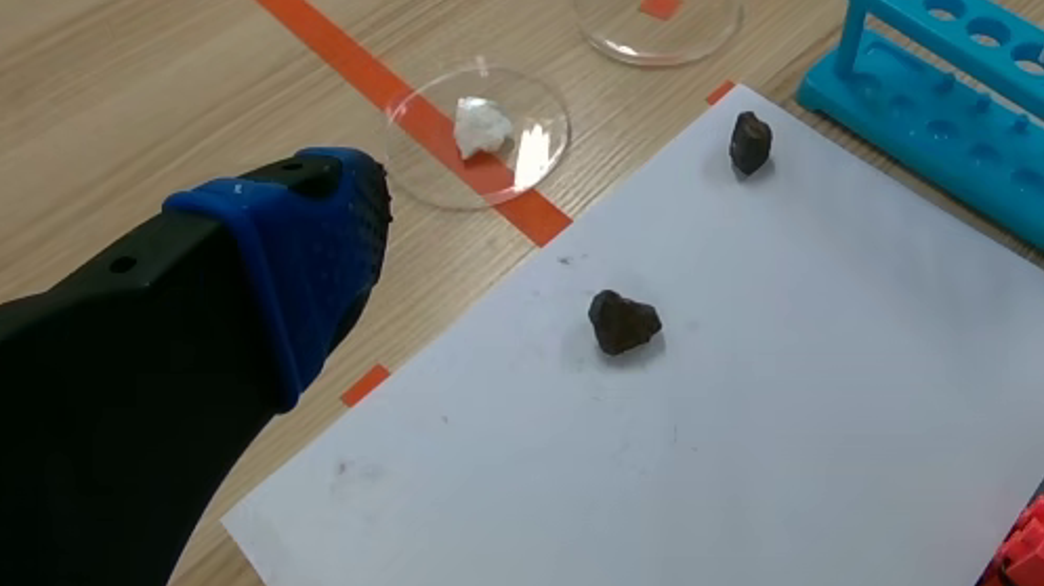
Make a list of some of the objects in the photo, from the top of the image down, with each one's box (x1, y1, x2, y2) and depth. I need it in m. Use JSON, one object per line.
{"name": "clear petri dish", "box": [387, 59, 571, 210], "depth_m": 0.398}
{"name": "white rock", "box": [454, 97, 513, 162], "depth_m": 0.400}
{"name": "dark brown rock", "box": [729, 111, 773, 176], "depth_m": 0.378}
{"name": "dark brown rock", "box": [588, 290, 662, 357], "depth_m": 0.324}

